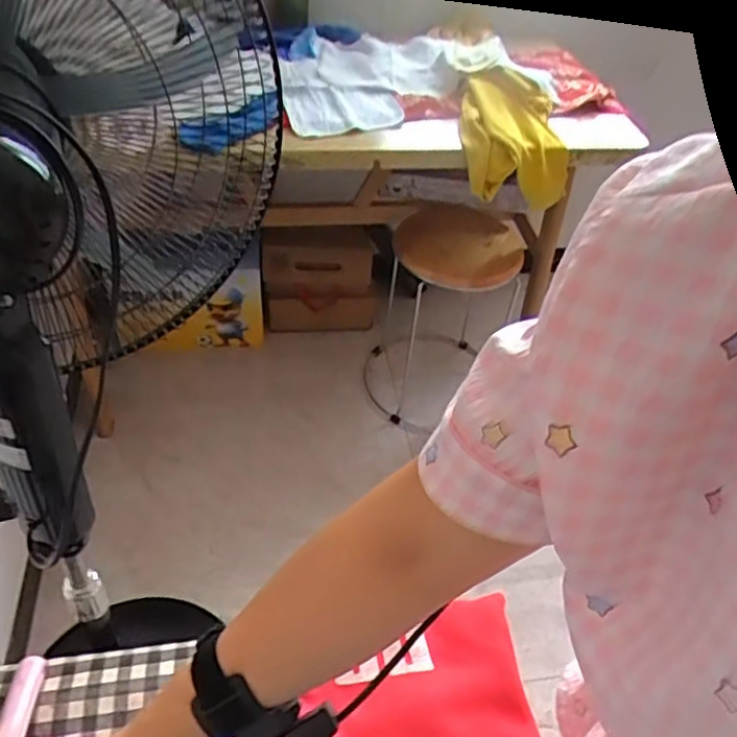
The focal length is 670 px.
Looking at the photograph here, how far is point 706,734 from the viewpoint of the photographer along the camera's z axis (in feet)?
0.840

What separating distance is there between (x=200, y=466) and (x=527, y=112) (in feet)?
3.383

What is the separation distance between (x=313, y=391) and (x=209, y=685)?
1366 millimetres

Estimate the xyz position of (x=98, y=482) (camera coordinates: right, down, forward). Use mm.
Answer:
(-578, 245, 1429)

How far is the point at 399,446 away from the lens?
1687 mm

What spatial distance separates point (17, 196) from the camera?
1.396ft

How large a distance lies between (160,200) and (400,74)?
67.6cm

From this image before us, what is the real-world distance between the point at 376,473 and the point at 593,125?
0.910 meters

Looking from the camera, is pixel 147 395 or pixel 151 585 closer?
pixel 151 585

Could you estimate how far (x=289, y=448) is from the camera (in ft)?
5.413

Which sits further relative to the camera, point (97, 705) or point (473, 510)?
point (97, 705)

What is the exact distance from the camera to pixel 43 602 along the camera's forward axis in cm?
108.7

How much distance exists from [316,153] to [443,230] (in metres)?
0.431

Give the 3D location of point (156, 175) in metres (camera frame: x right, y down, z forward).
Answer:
(-0.225, -0.204, 0.707)

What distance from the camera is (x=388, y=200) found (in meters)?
1.553

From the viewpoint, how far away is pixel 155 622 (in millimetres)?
1284

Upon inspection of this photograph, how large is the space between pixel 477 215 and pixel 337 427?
615 mm

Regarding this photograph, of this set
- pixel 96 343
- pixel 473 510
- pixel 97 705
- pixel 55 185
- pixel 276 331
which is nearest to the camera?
pixel 473 510

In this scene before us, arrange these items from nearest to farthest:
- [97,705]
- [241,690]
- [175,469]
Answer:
[241,690] < [97,705] < [175,469]

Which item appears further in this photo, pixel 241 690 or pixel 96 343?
pixel 96 343

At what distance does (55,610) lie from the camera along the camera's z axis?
3.652ft

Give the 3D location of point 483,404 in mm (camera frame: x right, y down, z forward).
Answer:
(54, 17, 309)

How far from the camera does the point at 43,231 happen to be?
1.394 feet
